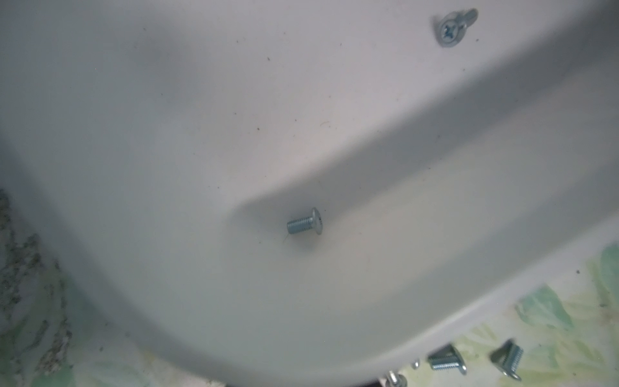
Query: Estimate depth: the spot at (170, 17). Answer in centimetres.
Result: 8.9 centimetres
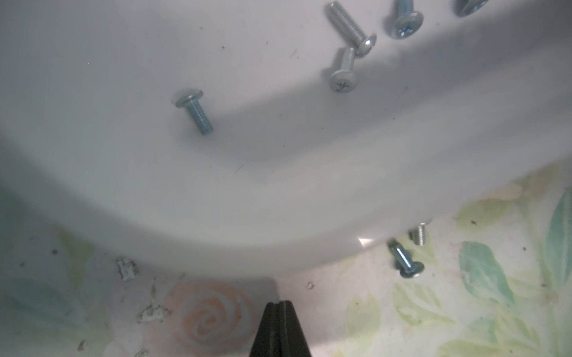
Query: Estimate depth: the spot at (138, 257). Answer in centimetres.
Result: 9.5 centimetres
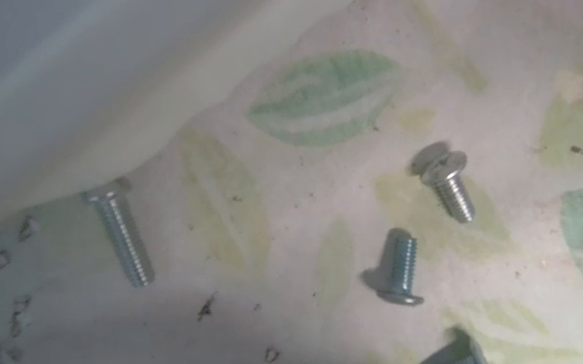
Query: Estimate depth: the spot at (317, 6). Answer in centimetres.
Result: 9.4 centimetres
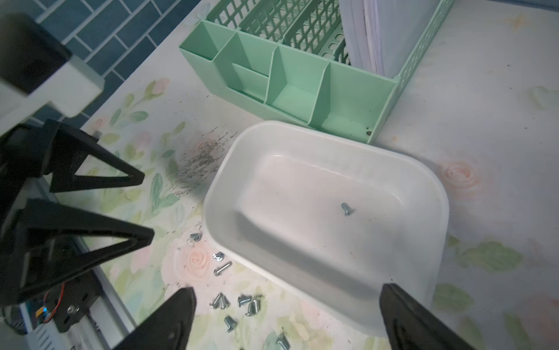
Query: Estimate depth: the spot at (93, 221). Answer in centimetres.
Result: 13.8 centimetres
